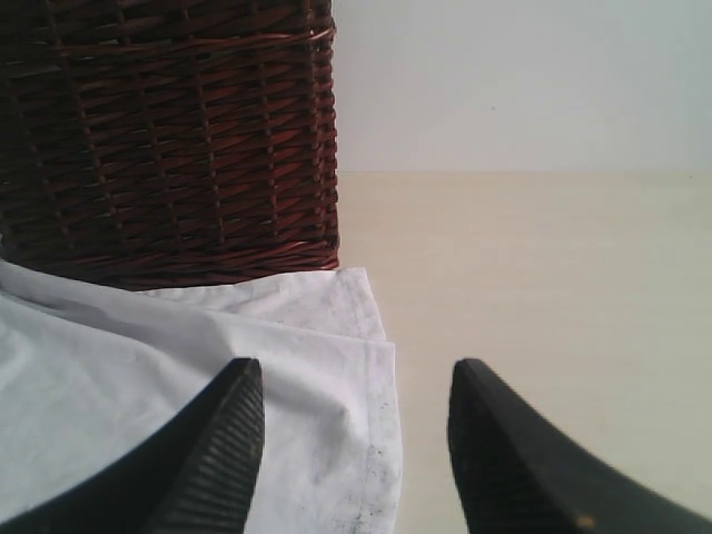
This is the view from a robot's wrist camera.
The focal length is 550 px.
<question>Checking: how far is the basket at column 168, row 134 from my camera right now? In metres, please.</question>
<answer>About 0.408m.</answer>
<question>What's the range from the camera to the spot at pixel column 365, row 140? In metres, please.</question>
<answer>Roughly 0.672m.</answer>
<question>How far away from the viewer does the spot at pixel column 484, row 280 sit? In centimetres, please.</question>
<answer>It's about 48.0cm away.</answer>
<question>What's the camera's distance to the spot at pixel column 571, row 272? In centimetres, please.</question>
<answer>It's about 48.7cm away.</answer>
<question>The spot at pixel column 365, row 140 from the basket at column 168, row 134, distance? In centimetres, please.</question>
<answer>Looks like 30.8cm.</answer>
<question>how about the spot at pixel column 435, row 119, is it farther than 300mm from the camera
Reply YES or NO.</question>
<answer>YES</answer>
